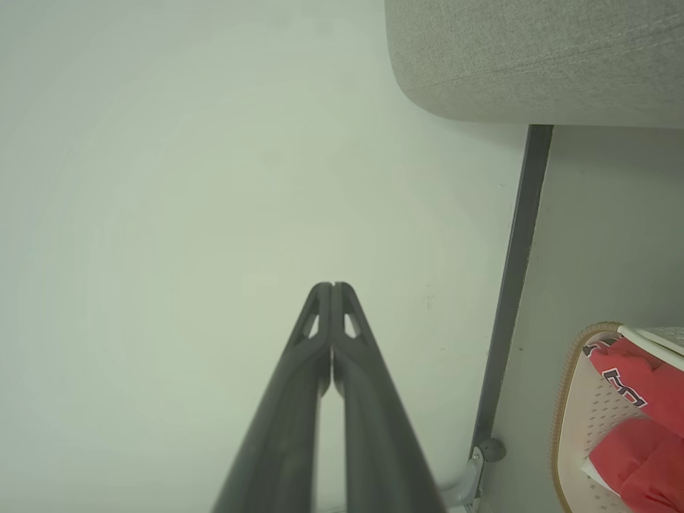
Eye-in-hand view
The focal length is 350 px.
depth from camera for the basket
Roughly 17.0 inches.

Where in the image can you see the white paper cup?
I can't tell, because I don't see any white paper cup.

